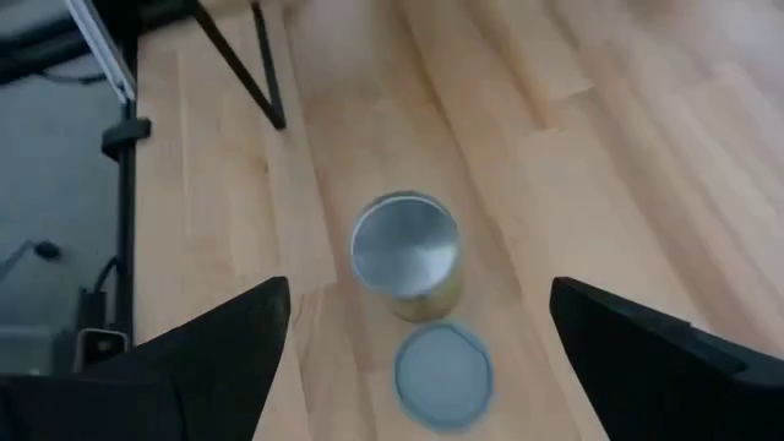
Which way is the flat grey disc from the hand, and how far along each of the hand's axes, in metres? Just the number. Count right and down and forward as positive.
Answer: (0.024, 0.114, 0.105)
